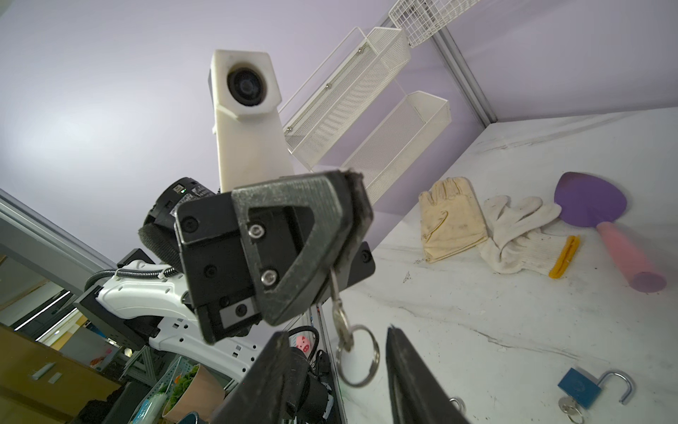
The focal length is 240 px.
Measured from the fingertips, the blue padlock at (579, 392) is 323 mm away.
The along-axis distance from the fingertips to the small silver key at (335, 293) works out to 6 mm.
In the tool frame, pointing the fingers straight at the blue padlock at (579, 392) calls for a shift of 254 mm right and 185 mm down.
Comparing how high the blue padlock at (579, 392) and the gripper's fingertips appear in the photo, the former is lower.
